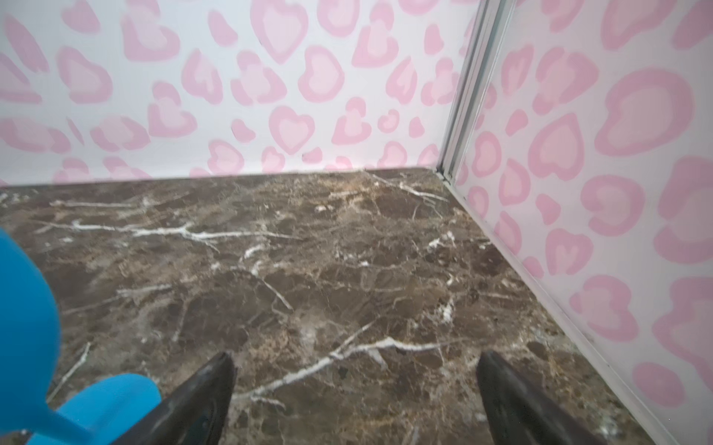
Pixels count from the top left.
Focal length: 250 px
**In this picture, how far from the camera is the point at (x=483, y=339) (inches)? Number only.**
8.8

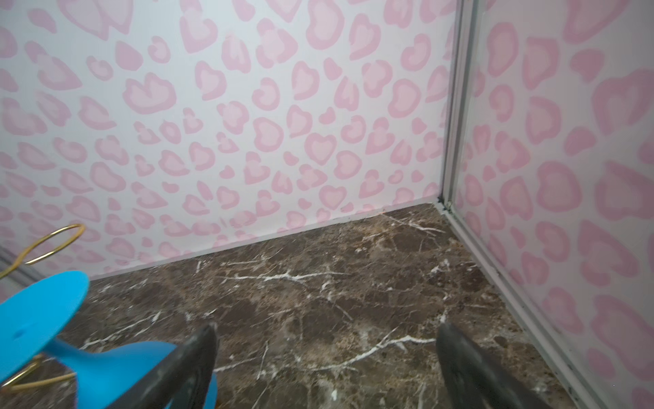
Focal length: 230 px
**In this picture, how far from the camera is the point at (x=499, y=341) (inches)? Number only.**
13.3

